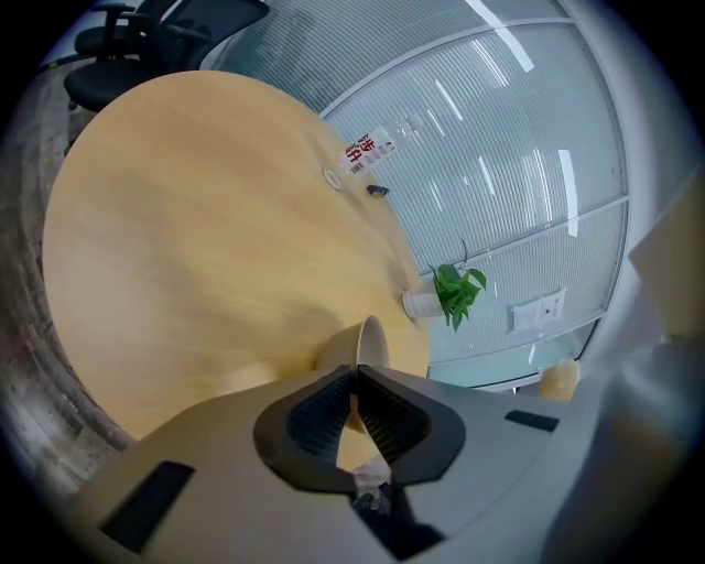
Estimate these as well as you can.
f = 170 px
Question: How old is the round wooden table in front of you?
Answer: Can't tell from the photo.

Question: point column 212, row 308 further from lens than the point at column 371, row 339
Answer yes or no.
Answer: No

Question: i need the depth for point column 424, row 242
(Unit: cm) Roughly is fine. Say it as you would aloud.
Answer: Ninety centimetres

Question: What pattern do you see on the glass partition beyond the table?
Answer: It has many thin, parallel stripes across it.

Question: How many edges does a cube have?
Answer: A cube has 12 edges.

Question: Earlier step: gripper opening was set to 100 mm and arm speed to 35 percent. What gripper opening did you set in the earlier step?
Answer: The gripper opening was set to 100 mm.

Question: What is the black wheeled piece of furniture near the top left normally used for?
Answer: Sitting on.

